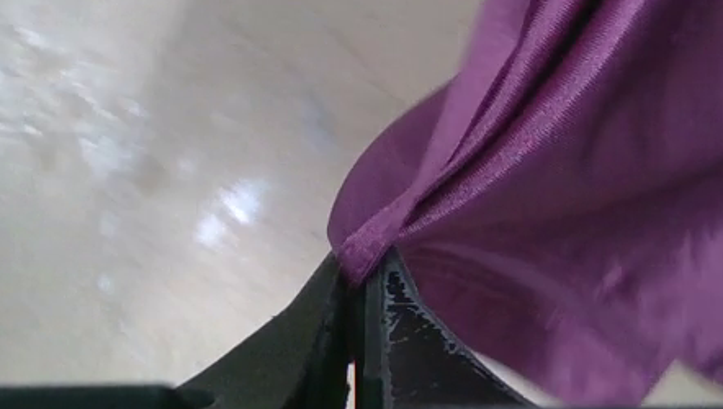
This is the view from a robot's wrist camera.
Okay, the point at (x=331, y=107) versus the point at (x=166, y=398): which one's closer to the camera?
the point at (x=166, y=398)
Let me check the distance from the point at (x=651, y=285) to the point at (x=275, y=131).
around 6.4 inches
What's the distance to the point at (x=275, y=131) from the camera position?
around 10.3 inches
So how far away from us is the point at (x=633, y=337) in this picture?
around 11.3 inches
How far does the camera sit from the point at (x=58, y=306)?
around 10.7 inches
